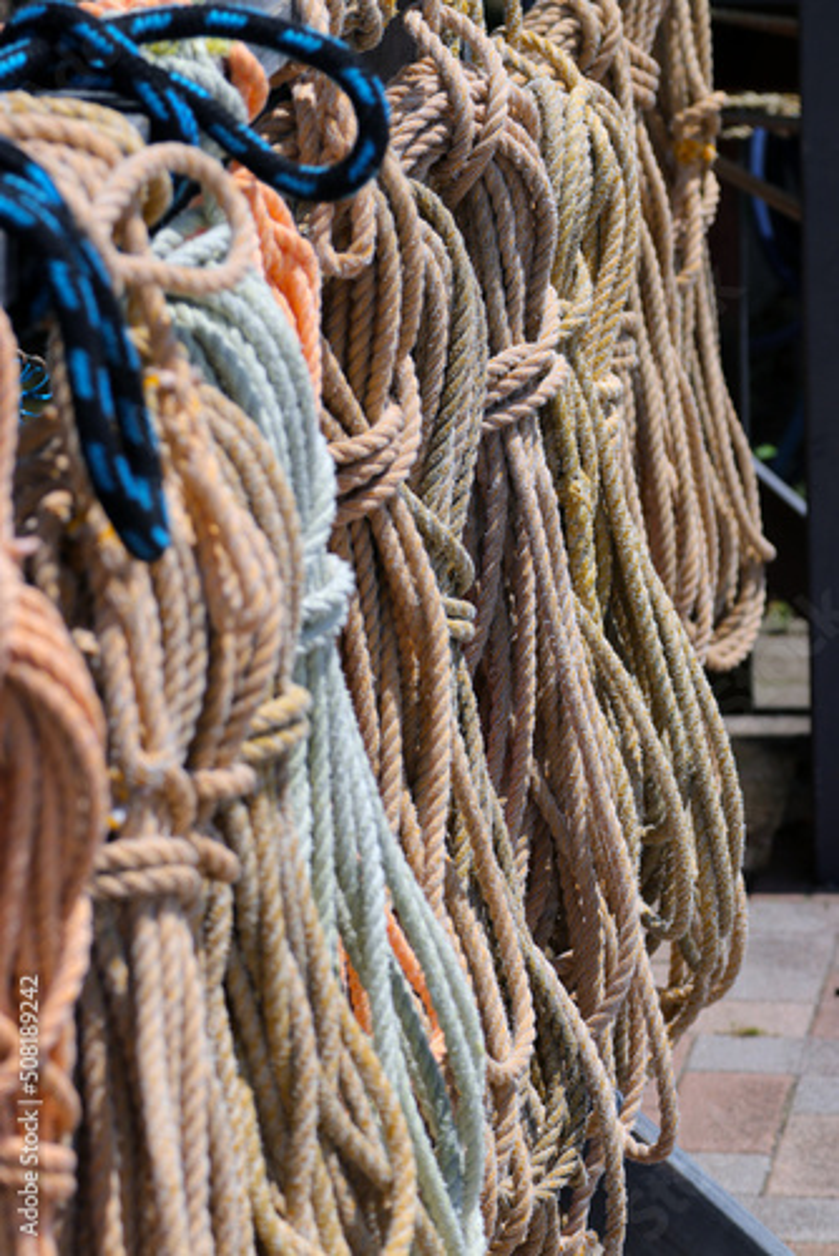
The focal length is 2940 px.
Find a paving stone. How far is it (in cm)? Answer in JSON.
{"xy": [732, 1111], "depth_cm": 405.4}
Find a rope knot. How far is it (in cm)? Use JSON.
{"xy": [375, 463], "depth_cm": 248.0}
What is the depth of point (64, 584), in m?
2.181
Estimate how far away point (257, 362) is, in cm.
228.1
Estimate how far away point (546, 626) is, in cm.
272.9
